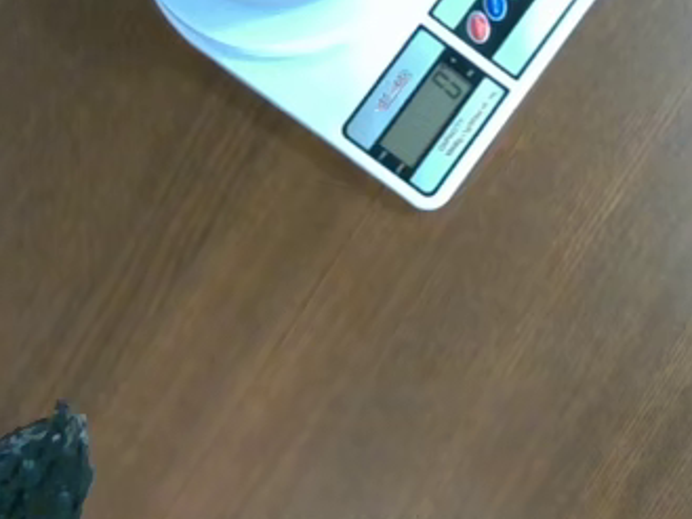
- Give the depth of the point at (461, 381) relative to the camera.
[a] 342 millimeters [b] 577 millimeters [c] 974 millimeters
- a
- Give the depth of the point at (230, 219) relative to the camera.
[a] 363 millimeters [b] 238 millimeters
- a
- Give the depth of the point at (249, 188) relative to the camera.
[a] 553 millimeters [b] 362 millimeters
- b
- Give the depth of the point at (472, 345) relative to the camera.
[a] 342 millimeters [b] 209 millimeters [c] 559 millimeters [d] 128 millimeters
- a
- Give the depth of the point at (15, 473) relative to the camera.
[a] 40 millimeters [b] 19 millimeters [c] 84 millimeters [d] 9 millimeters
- c
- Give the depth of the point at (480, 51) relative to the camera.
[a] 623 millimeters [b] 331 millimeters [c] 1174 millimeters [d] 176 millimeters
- b
